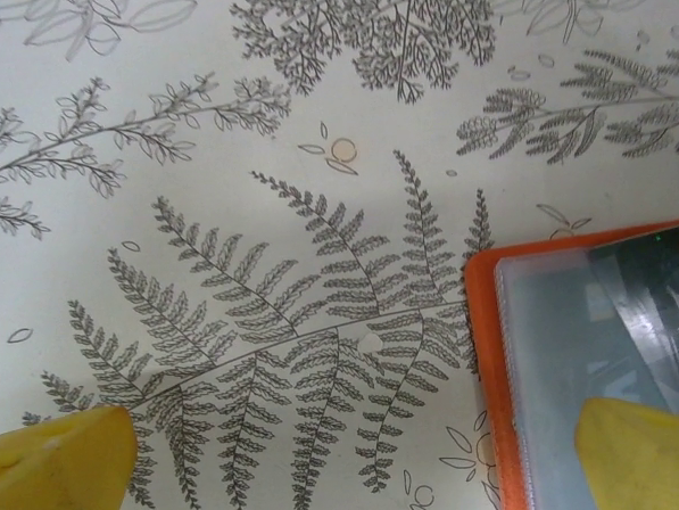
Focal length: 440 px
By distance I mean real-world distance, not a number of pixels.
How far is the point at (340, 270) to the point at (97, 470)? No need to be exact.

3 inches

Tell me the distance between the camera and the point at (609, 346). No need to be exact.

5 inches

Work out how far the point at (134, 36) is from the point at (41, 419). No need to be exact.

4 inches

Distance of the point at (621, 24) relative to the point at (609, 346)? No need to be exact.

4 inches

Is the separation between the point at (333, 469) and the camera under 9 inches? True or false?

True

